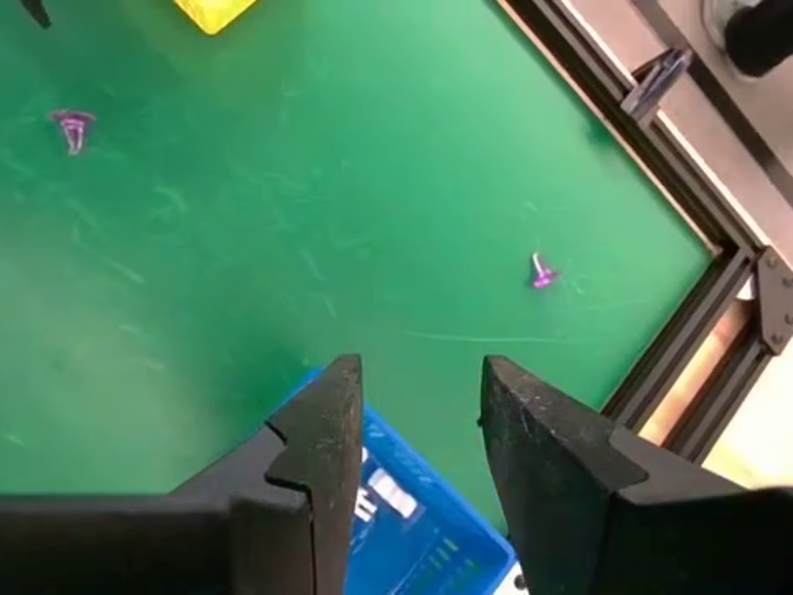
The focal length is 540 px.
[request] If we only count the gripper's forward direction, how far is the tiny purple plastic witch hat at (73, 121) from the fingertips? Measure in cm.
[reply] 21.7 centimetres.
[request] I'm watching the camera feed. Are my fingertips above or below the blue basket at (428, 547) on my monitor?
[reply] Above.
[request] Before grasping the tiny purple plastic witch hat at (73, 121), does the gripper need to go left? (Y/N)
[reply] Y.
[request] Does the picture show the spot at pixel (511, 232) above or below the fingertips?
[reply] Above.
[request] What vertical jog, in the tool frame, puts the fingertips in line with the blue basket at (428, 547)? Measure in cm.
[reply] Down: 20.3 centimetres.
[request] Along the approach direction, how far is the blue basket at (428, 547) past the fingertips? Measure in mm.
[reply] 157 millimetres.
